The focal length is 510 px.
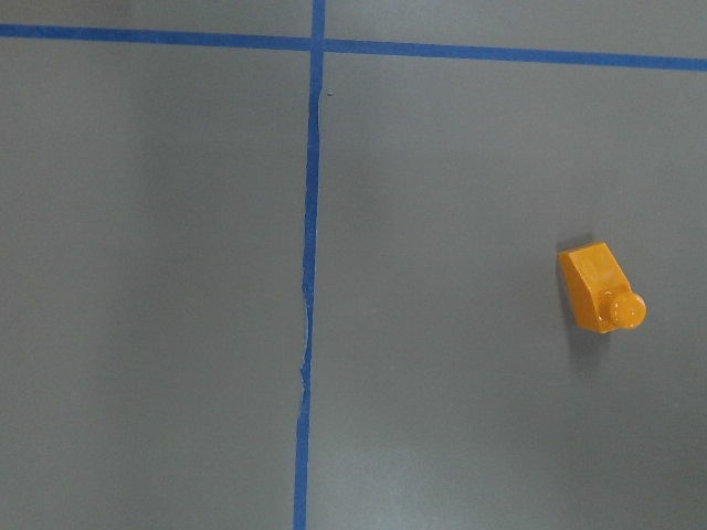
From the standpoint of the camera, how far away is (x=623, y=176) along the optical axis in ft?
1.357

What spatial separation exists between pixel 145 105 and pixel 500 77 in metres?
0.279

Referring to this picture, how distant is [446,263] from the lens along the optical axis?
16.06 inches

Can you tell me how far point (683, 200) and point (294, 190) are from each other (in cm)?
31.6

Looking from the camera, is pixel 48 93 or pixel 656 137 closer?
pixel 48 93

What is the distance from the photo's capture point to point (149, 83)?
1.288 ft

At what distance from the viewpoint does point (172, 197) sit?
396 mm

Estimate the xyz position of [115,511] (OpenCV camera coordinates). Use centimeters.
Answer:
(-18.7, 19.5, 39.9)

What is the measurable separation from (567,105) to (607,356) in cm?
20.6

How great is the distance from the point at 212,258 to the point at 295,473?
18.2 centimetres

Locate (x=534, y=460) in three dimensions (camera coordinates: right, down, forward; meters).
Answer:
(0.146, 0.161, 0.415)

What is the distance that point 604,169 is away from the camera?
16.24 inches

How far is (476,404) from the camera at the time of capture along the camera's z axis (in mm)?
412

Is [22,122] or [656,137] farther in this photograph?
[656,137]

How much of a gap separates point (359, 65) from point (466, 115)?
93 millimetres

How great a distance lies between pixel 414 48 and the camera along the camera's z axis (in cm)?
40.3

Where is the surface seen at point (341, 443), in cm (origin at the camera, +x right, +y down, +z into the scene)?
(-1.0, 14.3, 40.7)

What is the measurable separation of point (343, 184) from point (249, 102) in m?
0.097

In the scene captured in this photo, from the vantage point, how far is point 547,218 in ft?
1.349

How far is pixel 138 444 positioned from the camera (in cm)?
39.8
